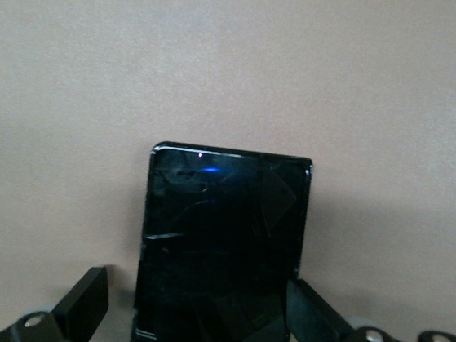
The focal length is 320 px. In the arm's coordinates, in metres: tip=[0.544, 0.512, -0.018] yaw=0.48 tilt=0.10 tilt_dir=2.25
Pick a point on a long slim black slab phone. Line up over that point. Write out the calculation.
Long slim black slab phone: at (222, 250)
Spot straight below the gripper: (203, 277)
Gap right in the image ~ 0.011 m
Gap up in the image ~ 0.021 m
Image right, in the arm's axes = (cos(yaw), sin(yaw)) = (cos(0.48), sin(0.48)) = (0.887, 0.462)
Image up, in the arm's axes = (-sin(yaw), cos(yaw)) = (-0.462, 0.887)
Move = gap right * image right + gap up * image up = 0.011 * (0.887, 0.462) + 0.021 * (-0.462, 0.887) = (0.000, 0.024) m
Target = tip + move = (0.544, 0.512) + (0.000, 0.024) = (0.544, 0.536) m
Length of the move = sqrt(0.000**2 + 0.024**2) = 0.024 m
Lined up before the move (within 0.02 m)? 0.024 >= 0.02, so no
